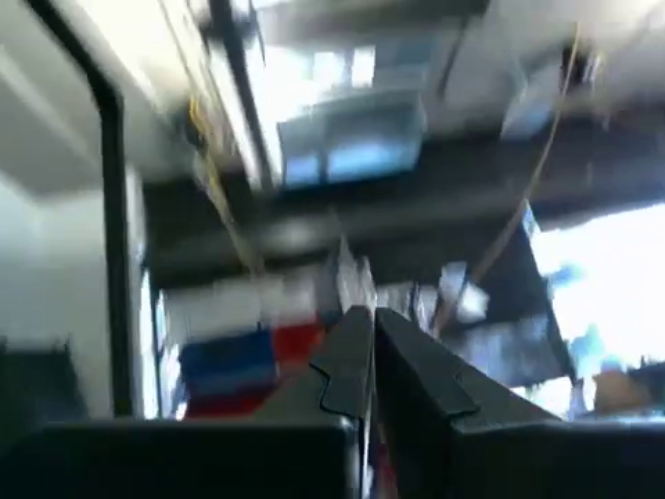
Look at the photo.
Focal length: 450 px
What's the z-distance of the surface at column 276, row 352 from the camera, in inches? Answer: 83.7 in
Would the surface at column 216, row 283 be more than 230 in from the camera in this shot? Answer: Nope
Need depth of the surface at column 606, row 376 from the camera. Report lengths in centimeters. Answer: 246.9 cm
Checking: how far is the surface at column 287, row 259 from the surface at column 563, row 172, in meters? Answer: 1.753 m
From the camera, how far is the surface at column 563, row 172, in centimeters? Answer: 272.5 cm
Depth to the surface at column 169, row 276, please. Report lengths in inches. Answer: 98.4 in
